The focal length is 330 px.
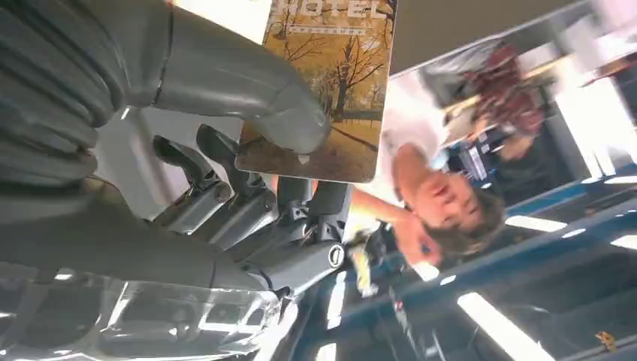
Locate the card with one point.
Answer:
(324,90)

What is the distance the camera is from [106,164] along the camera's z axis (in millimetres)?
1215

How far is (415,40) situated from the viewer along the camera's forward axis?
284mm

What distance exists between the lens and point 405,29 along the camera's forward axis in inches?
11.39
